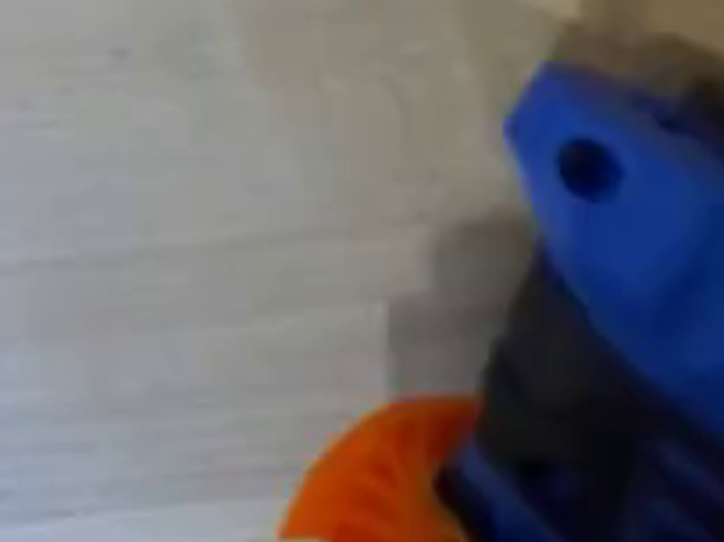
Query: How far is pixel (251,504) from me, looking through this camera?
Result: 21.8 centimeters from the camera.
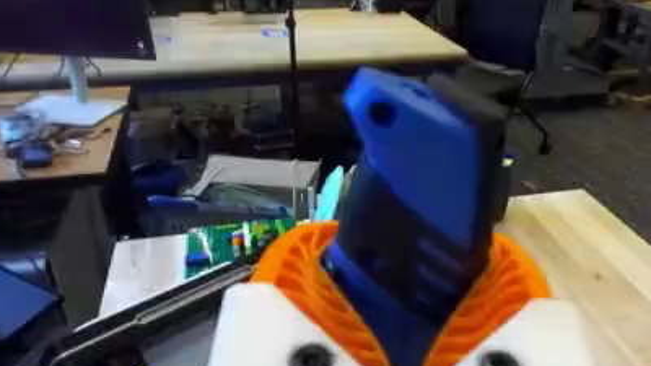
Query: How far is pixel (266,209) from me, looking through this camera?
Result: 118.0 centimeters from the camera.
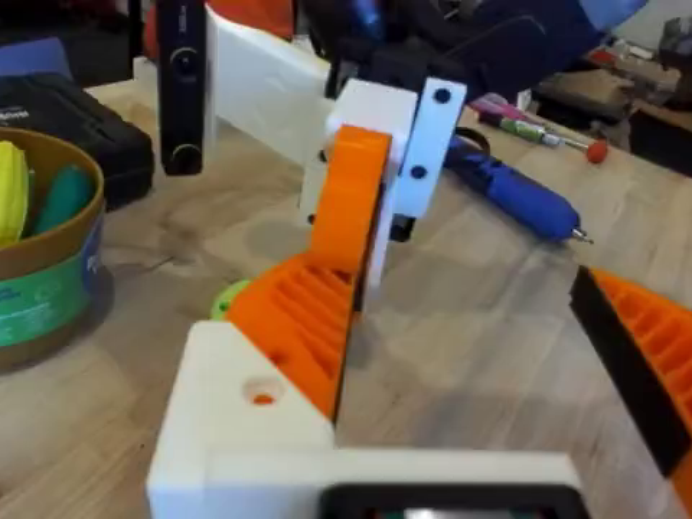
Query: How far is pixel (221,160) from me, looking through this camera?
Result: 56.3 centimeters from the camera.
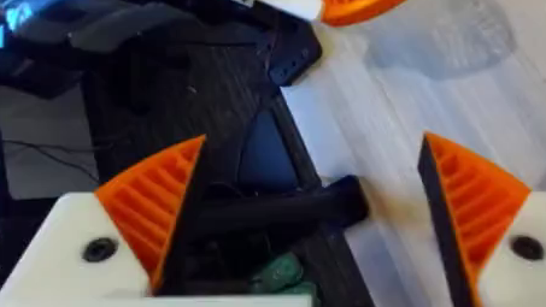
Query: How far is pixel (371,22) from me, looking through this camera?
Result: 42.7 centimeters from the camera.
